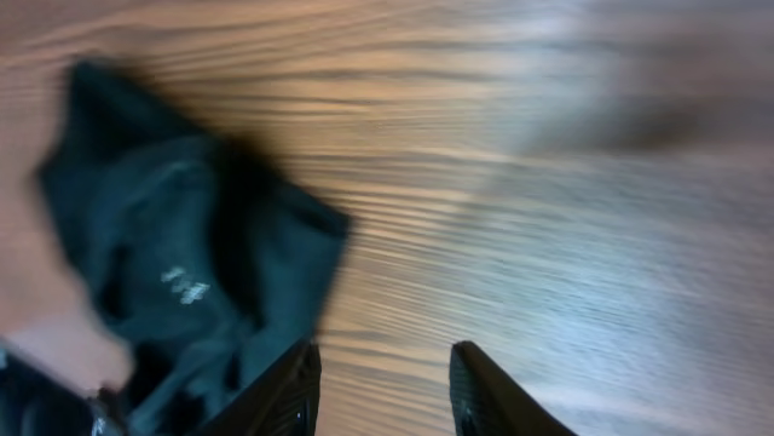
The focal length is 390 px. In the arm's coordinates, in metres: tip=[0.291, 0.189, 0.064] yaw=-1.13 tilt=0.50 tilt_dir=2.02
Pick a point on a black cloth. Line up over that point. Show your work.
Black cloth: pixel (202, 246)
Where the gripper would land: (473, 240)
Error right in the image ~ -0.116 m
Error up in the image ~ -0.018 m
Image right, in the arm's axes = (cos(yaw), sin(yaw)) = (cos(-1.13), sin(-1.13)) = (0.427, -0.904)
Image up, in the arm's axes = (-sin(yaw), cos(yaw)) = (0.904, 0.427)
Move = error right * image right + error up * image up = -0.116 * (0.427, -0.904) + (-0.018) * (0.904, 0.427) = (-0.066, 0.097) m
Target = tip + move = (0.291, 0.189) + (-0.066, 0.097) = (0.225, 0.286) m
Length of the move = sqrt((-0.066)**2 + 0.097**2) = 0.117 m
Lined up to begin with (within 0.02 m)? 0.117 >= 0.02, so no
